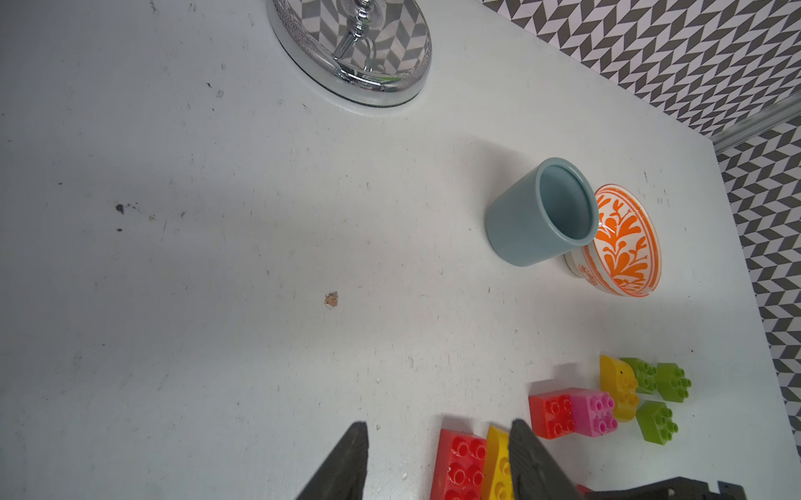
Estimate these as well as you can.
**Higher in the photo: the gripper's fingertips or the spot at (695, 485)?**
The gripper's fingertips.

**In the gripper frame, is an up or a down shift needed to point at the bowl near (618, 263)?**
Down.

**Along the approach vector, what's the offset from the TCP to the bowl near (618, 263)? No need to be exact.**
24 cm.

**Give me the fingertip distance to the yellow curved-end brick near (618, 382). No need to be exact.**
30 cm.

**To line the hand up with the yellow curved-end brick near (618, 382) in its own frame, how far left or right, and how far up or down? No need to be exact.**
Right by 21 cm; down by 15 cm.

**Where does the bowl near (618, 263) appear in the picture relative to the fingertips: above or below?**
Above.

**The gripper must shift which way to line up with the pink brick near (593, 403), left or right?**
Right.

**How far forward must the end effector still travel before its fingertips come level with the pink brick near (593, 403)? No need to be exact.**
11 cm.

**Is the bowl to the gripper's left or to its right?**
Right.

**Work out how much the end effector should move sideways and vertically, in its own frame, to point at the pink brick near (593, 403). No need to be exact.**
Right by 15 cm; down by 12 cm.

